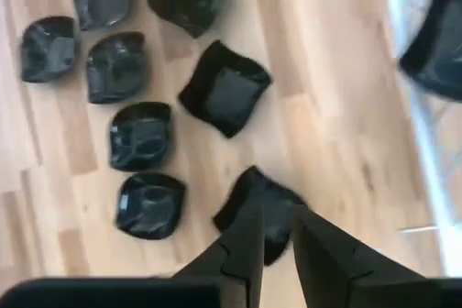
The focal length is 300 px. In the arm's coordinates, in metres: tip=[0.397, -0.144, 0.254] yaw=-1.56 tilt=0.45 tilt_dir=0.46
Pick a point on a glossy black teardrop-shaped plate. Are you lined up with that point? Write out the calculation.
Glossy black teardrop-shaped plate: pixel (152, 192)
Going straight down, the gripper lands at: (303, 190)
Gap right in the picture ~ -0.185 m
Gap up in the picture ~ -0.002 m
Picture right, in the arm's axes = (cos(yaw), sin(yaw)) = (cos(-1.56), sin(-1.56)) = (0.011, -1.000)
Picture up, in the arm's axes = (-sin(yaw), cos(yaw)) = (1.000, 0.011)
Move = gap right * picture right + gap up * picture up = -0.185 * (0.011, -1.000) + (-0.002) * (1.000, 0.011) = (-0.004, 0.185) m
Goal = tip + move = (0.397, -0.144) + (-0.004, 0.185) = (0.393, 0.041) m
Distance to move = sqrt((-0.004)**2 + 0.185**2) = 0.185 m
Lined up (within 0.02 m)? 0.185 >= 0.02, so no
